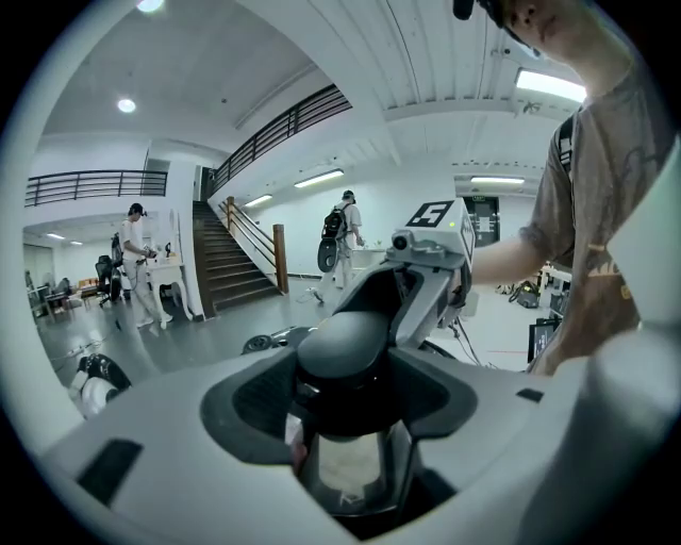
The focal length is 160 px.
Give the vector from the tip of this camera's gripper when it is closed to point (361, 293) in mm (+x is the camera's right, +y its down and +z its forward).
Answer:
(16, -28, 72)

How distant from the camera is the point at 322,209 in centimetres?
362.8

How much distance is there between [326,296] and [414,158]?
3.082 m

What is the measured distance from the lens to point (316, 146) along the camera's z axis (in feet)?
7.324

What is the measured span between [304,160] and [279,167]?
1.921ft

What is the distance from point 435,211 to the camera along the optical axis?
17.2 cm

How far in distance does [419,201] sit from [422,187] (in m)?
0.273

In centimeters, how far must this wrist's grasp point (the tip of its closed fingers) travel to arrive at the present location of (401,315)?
4.3

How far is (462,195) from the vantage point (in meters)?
3.668

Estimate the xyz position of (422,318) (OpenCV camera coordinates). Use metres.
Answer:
(0.060, 0.034, 0.105)

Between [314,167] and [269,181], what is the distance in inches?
48.07

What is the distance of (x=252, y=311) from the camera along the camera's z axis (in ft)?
6.711

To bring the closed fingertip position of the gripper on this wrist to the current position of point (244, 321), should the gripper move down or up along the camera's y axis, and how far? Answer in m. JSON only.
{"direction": "down", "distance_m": 0.564}

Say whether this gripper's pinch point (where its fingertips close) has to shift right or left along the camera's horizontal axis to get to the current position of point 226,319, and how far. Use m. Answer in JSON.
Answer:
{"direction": "left", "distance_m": 1.461}

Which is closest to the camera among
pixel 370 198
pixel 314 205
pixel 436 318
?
pixel 436 318

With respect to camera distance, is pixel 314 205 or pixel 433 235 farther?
pixel 314 205

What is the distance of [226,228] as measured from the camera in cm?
359.7

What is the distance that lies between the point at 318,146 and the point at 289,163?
0.761m

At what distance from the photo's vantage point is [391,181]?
2803 mm

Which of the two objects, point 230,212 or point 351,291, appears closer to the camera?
point 351,291

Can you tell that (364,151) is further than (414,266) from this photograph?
Yes

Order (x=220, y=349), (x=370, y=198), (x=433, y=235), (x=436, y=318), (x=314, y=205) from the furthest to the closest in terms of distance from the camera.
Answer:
1. (x=314, y=205)
2. (x=370, y=198)
3. (x=220, y=349)
4. (x=433, y=235)
5. (x=436, y=318)

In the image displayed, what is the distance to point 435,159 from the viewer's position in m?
2.327

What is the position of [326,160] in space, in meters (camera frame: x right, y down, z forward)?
(-0.277, -2.233, 2.806)

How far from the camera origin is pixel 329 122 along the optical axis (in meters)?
1.882

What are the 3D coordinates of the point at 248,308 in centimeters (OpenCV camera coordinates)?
(-135.5, 54.1, 214.6)

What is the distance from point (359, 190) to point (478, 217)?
3.979 m
